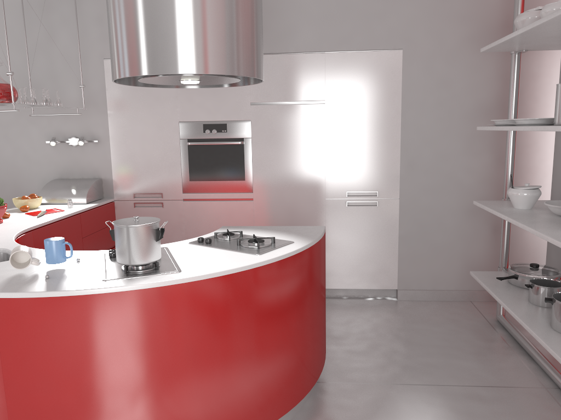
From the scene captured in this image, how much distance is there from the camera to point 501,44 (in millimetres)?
2917

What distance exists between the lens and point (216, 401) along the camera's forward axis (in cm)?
202

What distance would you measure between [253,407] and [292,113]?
242cm

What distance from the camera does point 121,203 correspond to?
4157mm

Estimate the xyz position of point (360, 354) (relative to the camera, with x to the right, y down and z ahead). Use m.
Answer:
(0.51, 0.93, 3.12)

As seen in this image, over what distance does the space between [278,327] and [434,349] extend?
144cm

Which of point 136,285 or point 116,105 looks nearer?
point 136,285

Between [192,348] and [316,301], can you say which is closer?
[192,348]

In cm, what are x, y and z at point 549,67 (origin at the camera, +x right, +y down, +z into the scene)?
(205, -108, 369)

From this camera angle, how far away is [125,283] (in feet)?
5.98

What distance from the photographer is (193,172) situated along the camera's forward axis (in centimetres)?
406

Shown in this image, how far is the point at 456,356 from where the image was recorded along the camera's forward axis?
3073 millimetres

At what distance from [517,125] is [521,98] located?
3.94ft

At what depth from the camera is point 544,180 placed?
384 centimetres

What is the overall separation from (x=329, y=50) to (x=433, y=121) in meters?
0.99

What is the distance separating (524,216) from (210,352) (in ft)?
6.29

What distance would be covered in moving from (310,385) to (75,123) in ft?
9.62

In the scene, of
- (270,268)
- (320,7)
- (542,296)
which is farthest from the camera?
(320,7)

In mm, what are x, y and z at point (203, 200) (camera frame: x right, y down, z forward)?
(-651, -76, 4108)

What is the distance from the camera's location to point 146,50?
5.93 ft

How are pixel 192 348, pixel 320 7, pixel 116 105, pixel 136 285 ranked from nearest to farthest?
1. pixel 136 285
2. pixel 192 348
3. pixel 320 7
4. pixel 116 105

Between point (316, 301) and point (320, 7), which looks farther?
point (320, 7)

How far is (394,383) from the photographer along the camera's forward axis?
2767 mm
